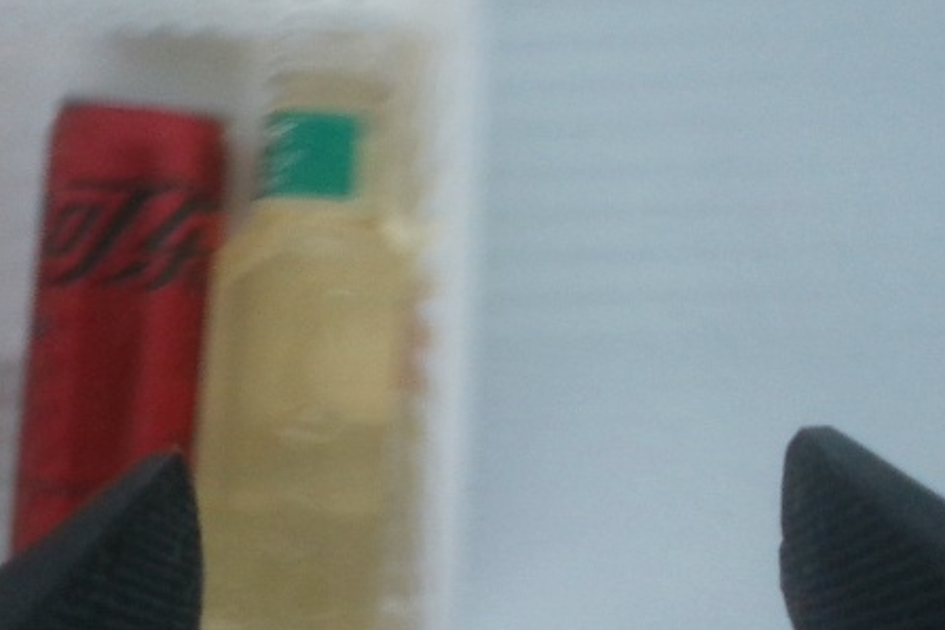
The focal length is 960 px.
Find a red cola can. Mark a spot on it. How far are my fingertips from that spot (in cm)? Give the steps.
Where the fingertips would meet: at (498, 517), depth ≈ 11.9 cm
Red cola can: at (119, 320), depth ≈ 29.0 cm
Forward = object depth − fingertip depth = 29.0 − 11.9 = 17.1 cm
Right of the fingertips ≈ -10.9 cm
Down from the fingertips ≈ -1.5 cm
Distance = √(forward² + right² + down²) = √(17.1² + (-10.9)² + (-1.5)²) = 20.3 cm
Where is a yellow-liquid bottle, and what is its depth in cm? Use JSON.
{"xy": [316, 375], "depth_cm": 30.1}
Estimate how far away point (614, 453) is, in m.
0.356
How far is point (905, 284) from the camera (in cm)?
36.3
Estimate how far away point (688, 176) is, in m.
0.367
